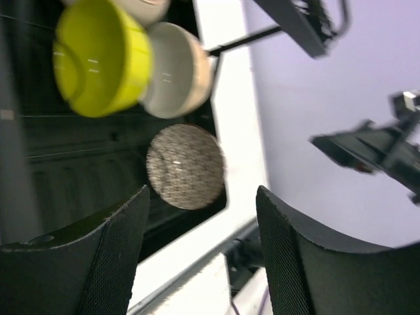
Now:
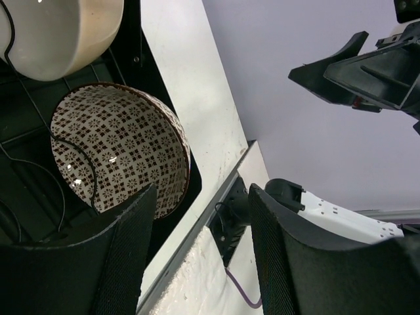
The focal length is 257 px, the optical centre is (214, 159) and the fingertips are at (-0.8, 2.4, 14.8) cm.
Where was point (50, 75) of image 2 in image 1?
[164, 115]
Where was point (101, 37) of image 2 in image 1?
[194, 101]
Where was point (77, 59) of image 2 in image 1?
[180, 109]
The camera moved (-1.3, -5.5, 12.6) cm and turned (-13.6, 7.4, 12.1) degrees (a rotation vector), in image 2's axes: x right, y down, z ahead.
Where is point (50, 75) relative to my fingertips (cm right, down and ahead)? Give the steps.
Match in image 1: (164, 115)
Lens distortion: small
Without the rotation = (164, 115) rotated by (13.6, -7.4, -12.1) degrees = (108, 62)
Parallax in x = 108 − 50 = 58 px
Pixels from centre = 108 − 214 = -106 px
Depth = (focal length × move right − pixels from centre × move ahead) / parallax = (257 × (-1.3) − (-106) × 12.6) / 58 = (-334.1 − (-1335.6)) / 58 = 1001.5 / 58 = 17.3 cm
Right of the camera = (x − centre x) × depth / focal length = (50 − 214) × 17.3 / 257 = -11.0 cm
Down from the camera = (y − centre y) × depth / focal length = (75 − 159) × 17.3 / 257 = -5.7 cm
Offset = (right, down, depth) − fingertips = (-11.0, -5.7, 17.3) − (-0.8, 2.4, 14.8) = (-10.2, -8.1, 2.5) cm
Between the fingers? no
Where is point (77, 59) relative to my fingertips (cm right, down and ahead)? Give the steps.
Match in image 1: (180, 109)
Lens distortion: small
Without the rotation = (180, 109) rotated by (13.6, -7.4, -12.1) degrees = (124, 52)
Parallax in x = 124 − 77 = 47 px
Pixels from centre = 124 − 214 = -90 px
Depth = (focal length × move right − pixels from centre × move ahead) / parallax = (257 × (-1.3) − (-90) × 12.6) / 47 = (-334.1 − (-1134)) / 47 = 799.9 / 47 = 17.0 cm
Right of the camera ≈ -9.3 cm
Down from the camera ≈ -6.7 cm
Offset = (right, down, depth) − fingertips = (-9.3, -6.7, 17.0) − (-0.8, 2.4, 14.8) = (-8.5, -9.1, 2.2) cm
Between the fingers? no
